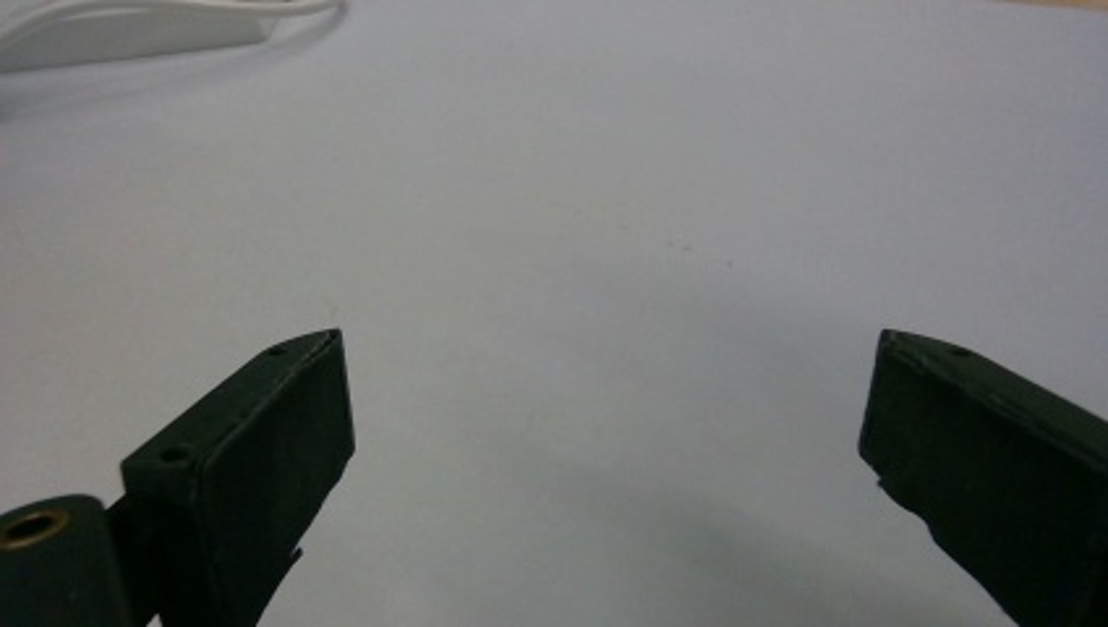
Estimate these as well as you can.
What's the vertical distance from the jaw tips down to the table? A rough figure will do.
roughly 4 centimetres
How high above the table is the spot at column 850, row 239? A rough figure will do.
roughly 0 centimetres
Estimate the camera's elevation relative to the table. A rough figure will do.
roughly 13 centimetres
